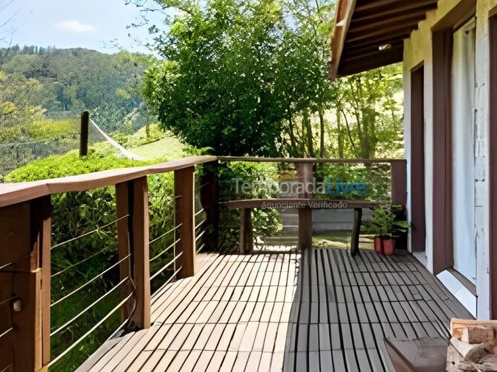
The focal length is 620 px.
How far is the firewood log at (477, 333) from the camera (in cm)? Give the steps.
Edges: (461, 334), (494, 334)
Real span ≈ 11.5 cm
Apparent span = 494 - 461 = 33 px
Depth = focal length × real span / apparent span = 620 × 11.5 / 33 = 216.1 cm
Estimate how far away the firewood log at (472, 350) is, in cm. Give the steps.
Edges: (450, 344), (489, 352)
Real span ≈ 14.1 cm
Apparent span = √((489 - 450)² + (352 - 344)²) = 40 px
Depth = focal length × real span / apparent span = 620 × 14.1 / 40 = 218.6 cm
